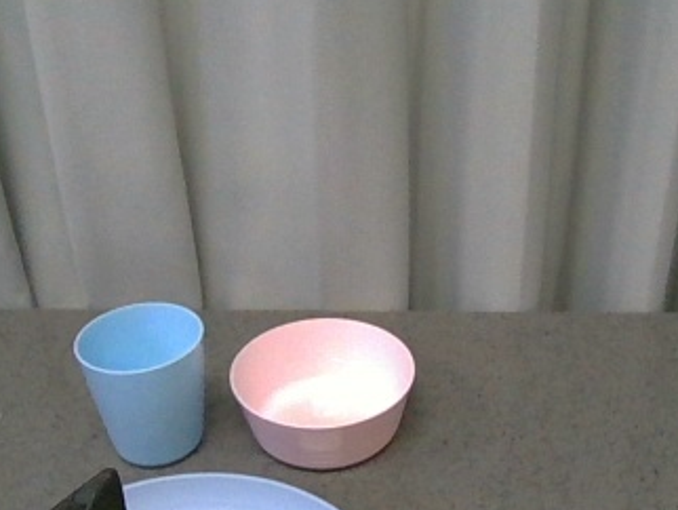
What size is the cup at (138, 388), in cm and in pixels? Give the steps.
Actual span: about 10.4 cm
Edges: (138, 304), (138, 464)
Apparent span = 464 - 304 = 160 px
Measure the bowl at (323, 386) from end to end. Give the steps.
Actual span: about 11.5 cm
Edges: (234, 394), (407, 394)
Apparent span = 407 - 234 = 173 px
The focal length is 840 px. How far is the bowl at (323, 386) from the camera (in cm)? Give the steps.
Depth = focal length * actual span / apparent span = 840 * 11.5 / 173 = 55.8 cm
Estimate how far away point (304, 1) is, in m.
0.572
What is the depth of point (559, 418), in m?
0.577
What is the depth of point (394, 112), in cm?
63.2
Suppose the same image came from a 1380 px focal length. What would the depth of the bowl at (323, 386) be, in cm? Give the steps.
Depth = focal length * actual span / apparent span = 1380 * 11.5 / 173 = 91.7 cm
